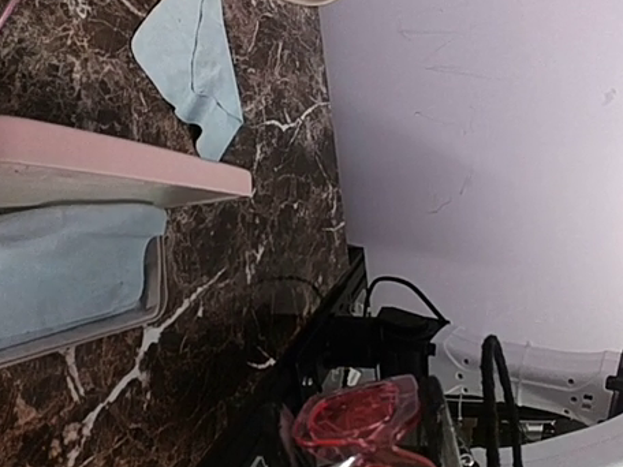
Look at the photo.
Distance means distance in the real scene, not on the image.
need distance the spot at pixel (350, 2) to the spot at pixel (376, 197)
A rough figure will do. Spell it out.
Thirty centimetres.
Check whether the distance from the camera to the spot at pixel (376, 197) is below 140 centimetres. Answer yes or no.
Yes.
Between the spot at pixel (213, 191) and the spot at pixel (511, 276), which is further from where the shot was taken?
The spot at pixel (511, 276).
